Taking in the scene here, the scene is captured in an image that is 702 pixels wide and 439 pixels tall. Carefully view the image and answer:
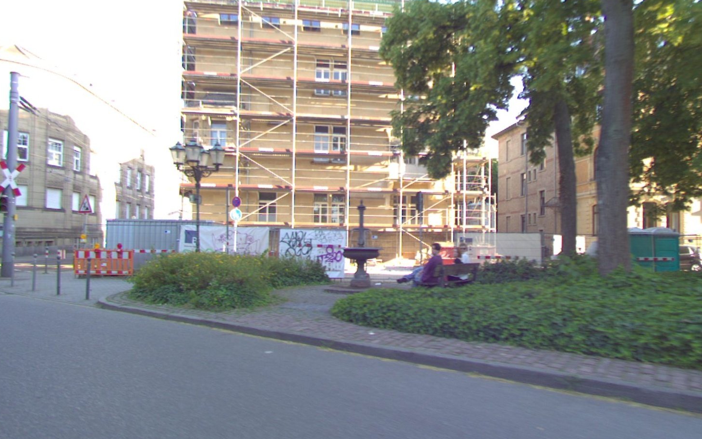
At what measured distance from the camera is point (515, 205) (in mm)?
47783

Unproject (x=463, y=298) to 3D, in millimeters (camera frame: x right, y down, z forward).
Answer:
(1859, 1272, 7785)

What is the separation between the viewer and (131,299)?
36.6 feet

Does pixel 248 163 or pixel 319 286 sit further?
pixel 248 163

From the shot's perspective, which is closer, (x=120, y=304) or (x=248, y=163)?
(x=120, y=304)

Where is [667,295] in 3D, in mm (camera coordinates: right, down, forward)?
(4605, 1071, 6704)

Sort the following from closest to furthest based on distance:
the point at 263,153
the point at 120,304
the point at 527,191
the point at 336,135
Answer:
the point at 120,304, the point at 263,153, the point at 336,135, the point at 527,191

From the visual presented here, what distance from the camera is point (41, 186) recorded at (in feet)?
138

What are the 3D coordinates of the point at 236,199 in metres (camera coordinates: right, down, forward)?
(-6.23, -1.08, 26.54)

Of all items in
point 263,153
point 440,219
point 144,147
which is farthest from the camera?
point 144,147

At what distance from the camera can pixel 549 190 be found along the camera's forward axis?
41.0 metres

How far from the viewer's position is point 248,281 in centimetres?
1010

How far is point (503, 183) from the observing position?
5077 centimetres

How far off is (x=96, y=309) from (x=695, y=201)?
1981cm

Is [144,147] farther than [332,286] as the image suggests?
Yes

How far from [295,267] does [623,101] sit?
997 centimetres

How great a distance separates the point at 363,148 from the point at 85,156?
32.7 m

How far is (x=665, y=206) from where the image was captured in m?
30.3

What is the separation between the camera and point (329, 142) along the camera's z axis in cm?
2899

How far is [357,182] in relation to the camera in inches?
1137

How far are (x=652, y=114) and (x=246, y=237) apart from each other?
16.3 meters

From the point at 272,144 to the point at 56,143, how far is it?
26444 mm

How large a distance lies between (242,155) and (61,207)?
2569 cm
